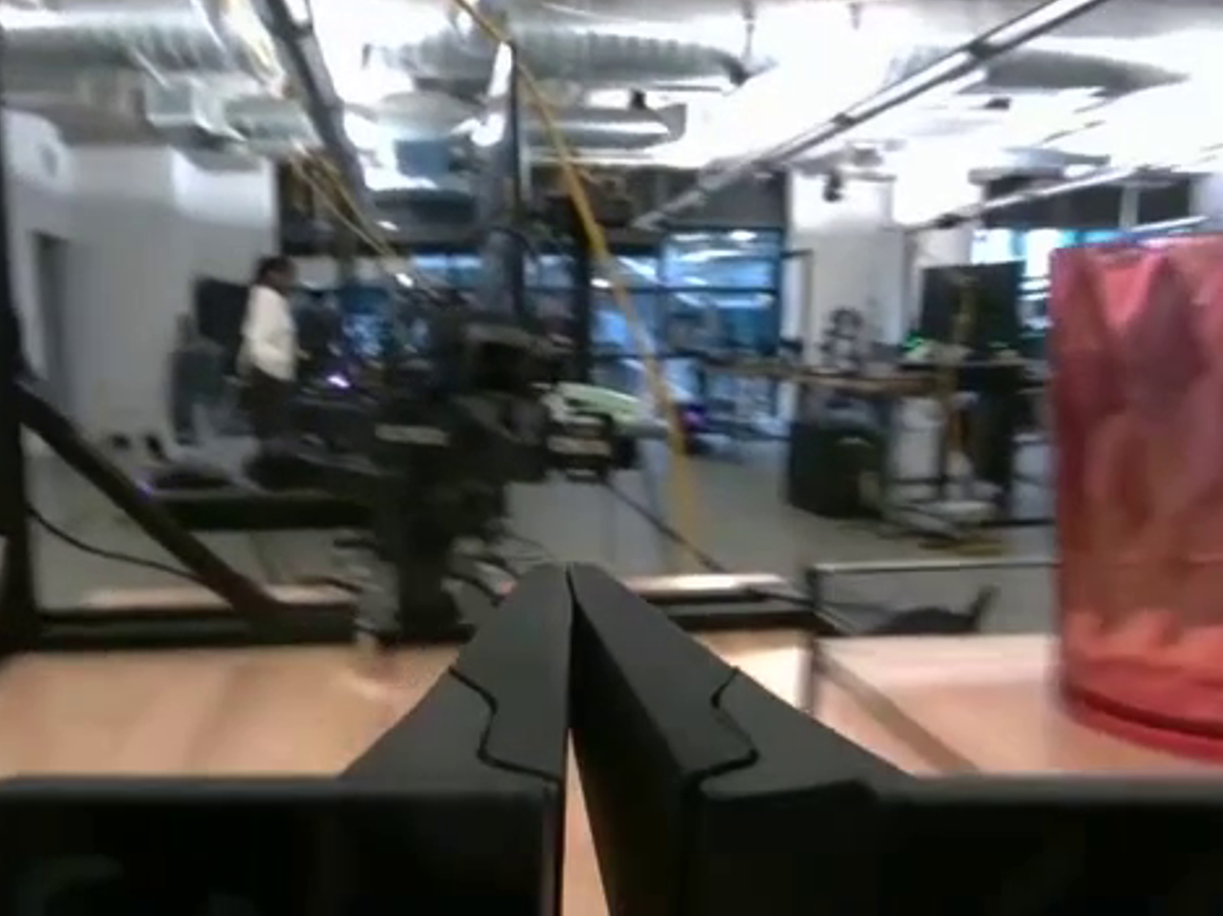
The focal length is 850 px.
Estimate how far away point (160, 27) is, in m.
4.394
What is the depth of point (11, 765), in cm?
53.9
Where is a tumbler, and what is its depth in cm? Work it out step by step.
Pixel: (1193, 317)
Endpoints: (1191, 238), (1191, 752)
Span in the image = 752 - 238 = 514 px
True span: about 15.5 cm
Distance = focal length * true span / span in the image = 850 * 15.5 / 514 = 25.6 cm
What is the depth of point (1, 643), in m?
0.715
